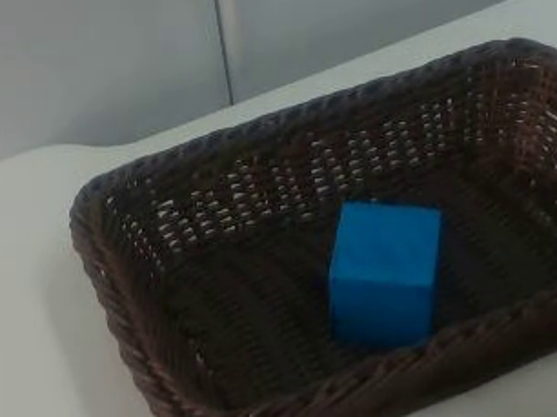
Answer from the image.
The estimated length of the blue cube is 0.068 meters.
The width of the blue cube is 0.048 meters.
The z-distance from the camera to the blue cube is 0.519 meters.
